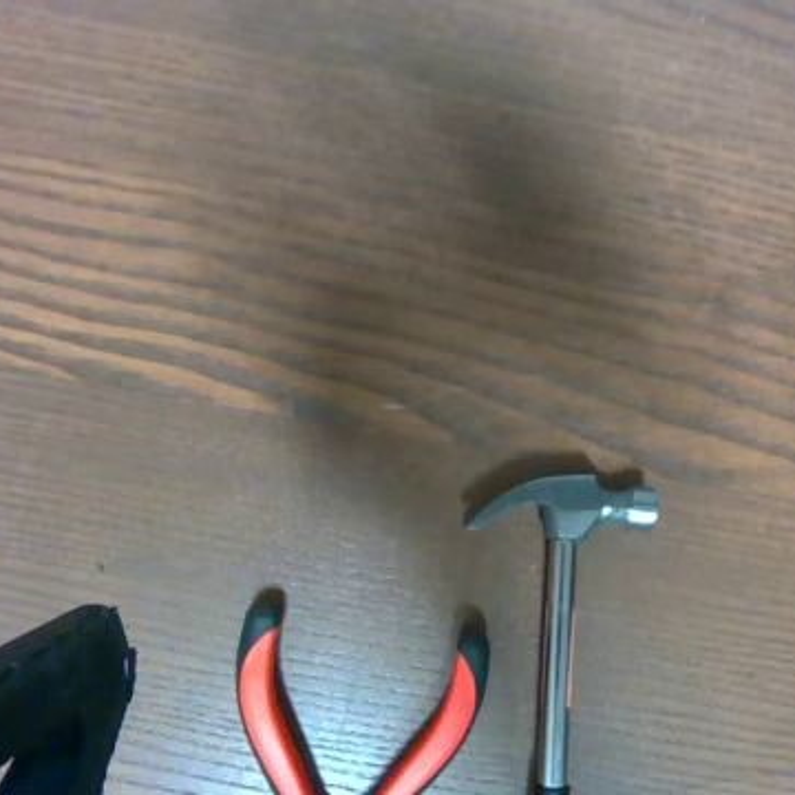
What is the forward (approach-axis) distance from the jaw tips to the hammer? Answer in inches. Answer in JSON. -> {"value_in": 5.4}
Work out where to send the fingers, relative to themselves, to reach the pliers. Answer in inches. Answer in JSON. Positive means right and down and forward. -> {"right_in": -2.6, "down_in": 4.6, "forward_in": 3.5}
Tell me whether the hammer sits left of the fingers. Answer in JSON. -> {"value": false}
